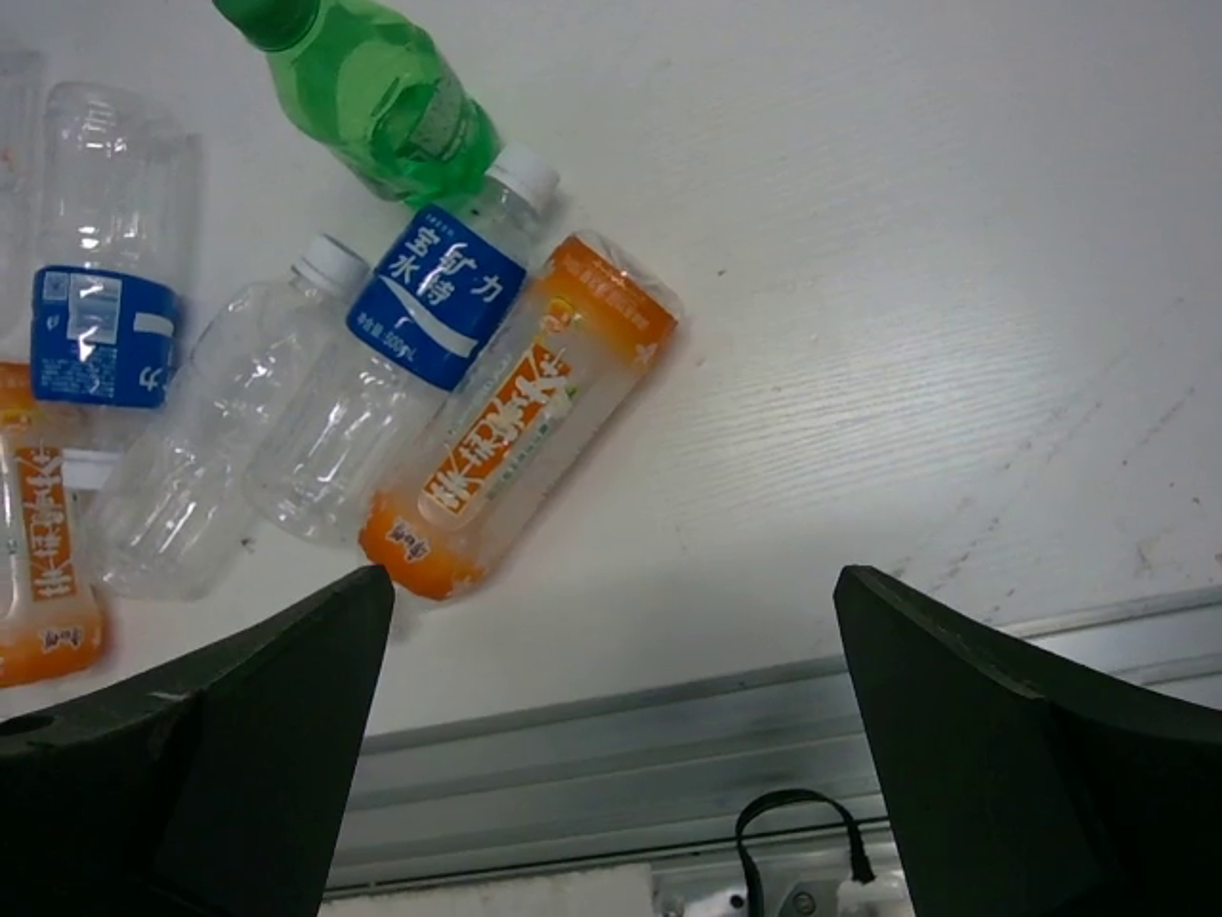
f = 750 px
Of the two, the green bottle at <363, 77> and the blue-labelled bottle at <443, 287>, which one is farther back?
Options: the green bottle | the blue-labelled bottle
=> the blue-labelled bottle
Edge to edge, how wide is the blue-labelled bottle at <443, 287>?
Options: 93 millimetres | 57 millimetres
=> 57 millimetres
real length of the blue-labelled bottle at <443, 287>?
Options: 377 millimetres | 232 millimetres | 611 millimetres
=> 232 millimetres
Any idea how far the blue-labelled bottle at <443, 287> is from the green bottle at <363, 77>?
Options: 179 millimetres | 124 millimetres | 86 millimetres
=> 86 millimetres
